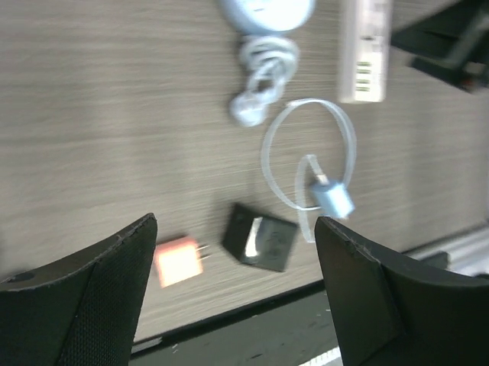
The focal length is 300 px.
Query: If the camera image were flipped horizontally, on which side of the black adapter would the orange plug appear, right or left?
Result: right
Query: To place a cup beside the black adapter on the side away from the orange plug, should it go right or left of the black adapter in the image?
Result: right
